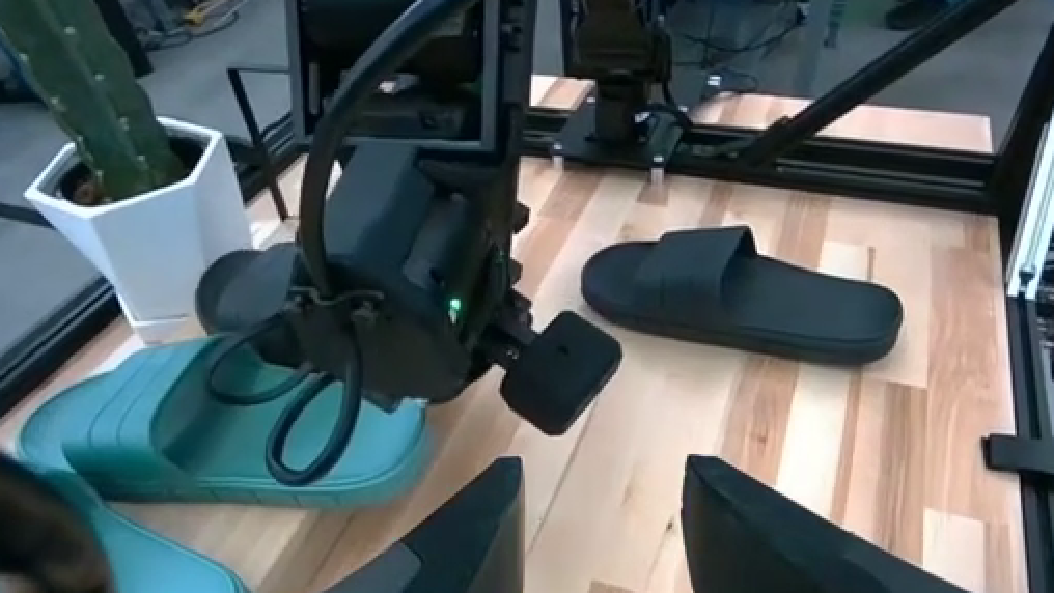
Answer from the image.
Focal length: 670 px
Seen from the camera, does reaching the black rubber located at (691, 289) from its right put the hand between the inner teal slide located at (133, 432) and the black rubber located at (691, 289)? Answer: No.
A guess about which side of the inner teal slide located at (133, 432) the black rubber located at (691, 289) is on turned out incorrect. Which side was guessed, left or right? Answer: Left.
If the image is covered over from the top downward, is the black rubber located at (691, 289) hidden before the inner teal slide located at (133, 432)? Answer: Yes.
